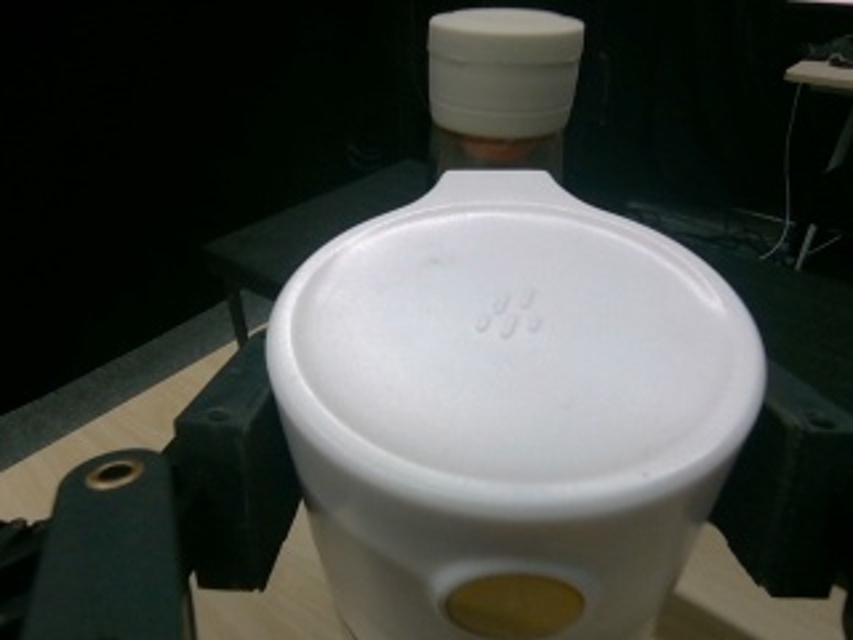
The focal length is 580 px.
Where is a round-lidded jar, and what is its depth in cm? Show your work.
Location: (515, 358)
Opposite edges: (281, 405), (758, 405)
Size in the image = 758 - 281 = 477 px
Actual size: about 5.8 cm
Depth = focal length * actual size / size in the image = 580 * 5.8 / 477 = 7.1 cm
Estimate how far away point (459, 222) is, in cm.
9.9
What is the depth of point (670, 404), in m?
0.069
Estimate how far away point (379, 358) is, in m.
0.075
